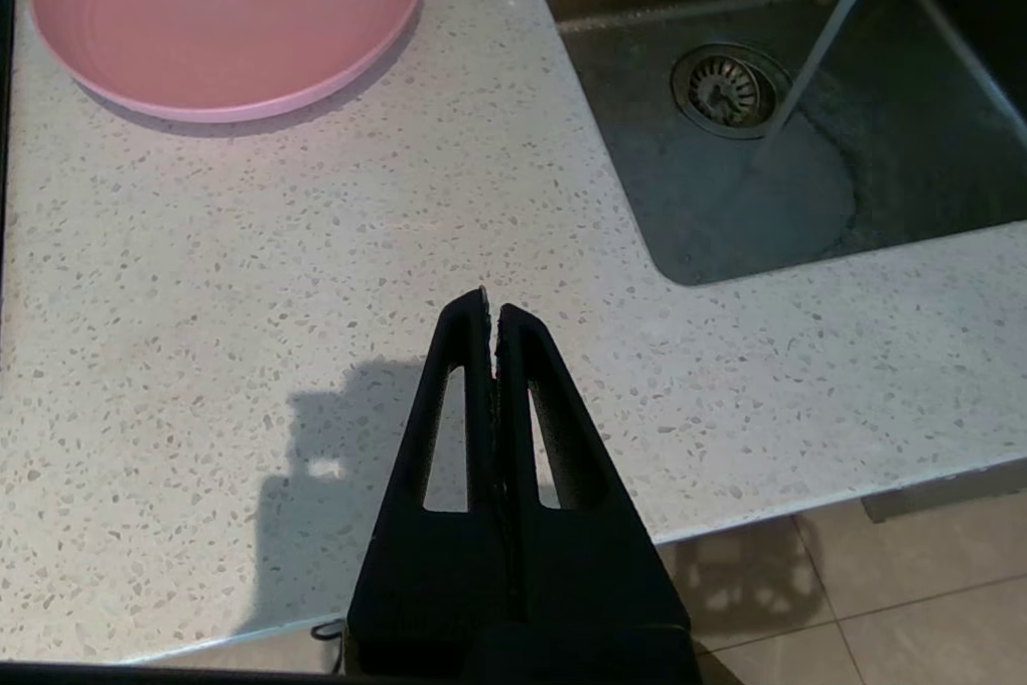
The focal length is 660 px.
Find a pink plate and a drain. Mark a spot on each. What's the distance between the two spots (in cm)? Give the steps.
Pink plate: pixel (203, 46), depth ≈ 34.4 cm
Drain: pixel (727, 80), depth ≈ 63.2 cm
Offset across the image ≈ 42.3 cm
Depth offset = 63.2 - 34.4 = 28.8 cm
Distance = √(offset across the image² + depth offset²) = √(42.3² + 28.8²) = 51.2 cm
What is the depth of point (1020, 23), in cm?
57.9
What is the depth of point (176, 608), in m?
0.24
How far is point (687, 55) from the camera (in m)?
0.64
